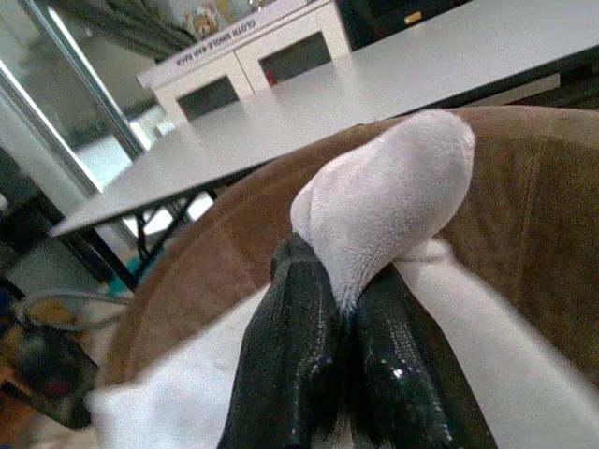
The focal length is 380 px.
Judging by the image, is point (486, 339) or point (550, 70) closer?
point (486, 339)

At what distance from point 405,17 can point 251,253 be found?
0.92 metres

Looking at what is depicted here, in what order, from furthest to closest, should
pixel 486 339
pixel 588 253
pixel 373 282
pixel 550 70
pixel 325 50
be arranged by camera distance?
pixel 325 50, pixel 550 70, pixel 588 253, pixel 486 339, pixel 373 282

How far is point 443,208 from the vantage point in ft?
0.24

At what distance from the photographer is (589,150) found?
1.290 feet

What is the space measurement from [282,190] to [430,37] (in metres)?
0.59

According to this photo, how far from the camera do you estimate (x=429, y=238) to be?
78 millimetres

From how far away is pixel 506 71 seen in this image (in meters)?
0.55

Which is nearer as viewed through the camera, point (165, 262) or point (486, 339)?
point (486, 339)

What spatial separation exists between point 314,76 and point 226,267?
70.6 cm

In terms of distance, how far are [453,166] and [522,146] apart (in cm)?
44.0

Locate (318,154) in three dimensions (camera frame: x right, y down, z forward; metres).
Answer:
(0.030, -0.100, 0.574)

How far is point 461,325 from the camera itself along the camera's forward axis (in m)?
0.09

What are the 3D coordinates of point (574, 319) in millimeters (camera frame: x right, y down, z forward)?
(297, 106, 405)

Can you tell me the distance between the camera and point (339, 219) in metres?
0.08

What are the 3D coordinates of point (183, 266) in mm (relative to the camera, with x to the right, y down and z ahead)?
(-175, 69, 575)

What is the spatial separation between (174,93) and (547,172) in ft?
3.94

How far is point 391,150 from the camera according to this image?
0.251 ft

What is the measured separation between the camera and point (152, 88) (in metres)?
1.31

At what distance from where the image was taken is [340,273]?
71 millimetres

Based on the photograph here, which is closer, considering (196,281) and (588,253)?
(588,253)

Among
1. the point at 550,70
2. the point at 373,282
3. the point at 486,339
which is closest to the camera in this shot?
the point at 373,282

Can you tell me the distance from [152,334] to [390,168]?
537mm
